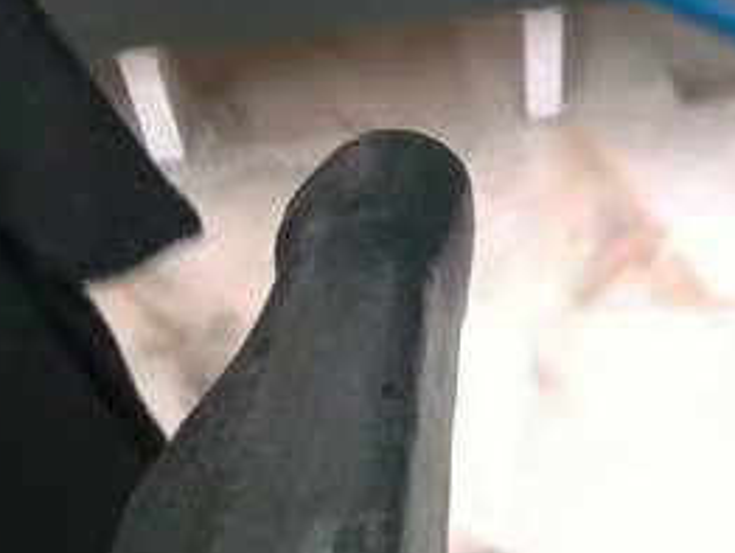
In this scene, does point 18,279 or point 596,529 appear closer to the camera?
point 18,279

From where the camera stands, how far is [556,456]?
91.2 cm

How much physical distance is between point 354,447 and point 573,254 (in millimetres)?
989

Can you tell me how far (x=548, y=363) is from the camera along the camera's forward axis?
3.172ft

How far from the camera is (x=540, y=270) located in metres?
1.028

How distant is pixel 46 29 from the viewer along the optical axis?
388mm

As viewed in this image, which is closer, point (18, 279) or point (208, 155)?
point (18, 279)

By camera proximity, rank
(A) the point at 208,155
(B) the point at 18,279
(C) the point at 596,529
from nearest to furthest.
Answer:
(B) the point at 18,279, (C) the point at 596,529, (A) the point at 208,155

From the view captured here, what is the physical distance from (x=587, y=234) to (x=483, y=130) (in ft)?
0.579

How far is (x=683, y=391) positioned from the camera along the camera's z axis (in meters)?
0.929

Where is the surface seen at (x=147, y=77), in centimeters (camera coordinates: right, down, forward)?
(-20.3, -18.8, 109.1)

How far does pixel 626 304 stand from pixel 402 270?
0.941 metres

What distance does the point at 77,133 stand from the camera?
408mm

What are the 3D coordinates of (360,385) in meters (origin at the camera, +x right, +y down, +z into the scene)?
(0.000, 0.006, 0.067)

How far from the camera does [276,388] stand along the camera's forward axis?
6.9 centimetres

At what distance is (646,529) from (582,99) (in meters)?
0.482

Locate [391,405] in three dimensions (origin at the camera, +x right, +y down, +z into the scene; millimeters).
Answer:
(2, 7, 67)

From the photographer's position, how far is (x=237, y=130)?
119.4cm

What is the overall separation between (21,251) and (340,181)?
349 mm

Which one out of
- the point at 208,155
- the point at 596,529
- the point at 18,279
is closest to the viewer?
the point at 18,279

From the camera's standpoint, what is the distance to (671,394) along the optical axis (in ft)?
3.046

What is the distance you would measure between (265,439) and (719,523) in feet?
2.806
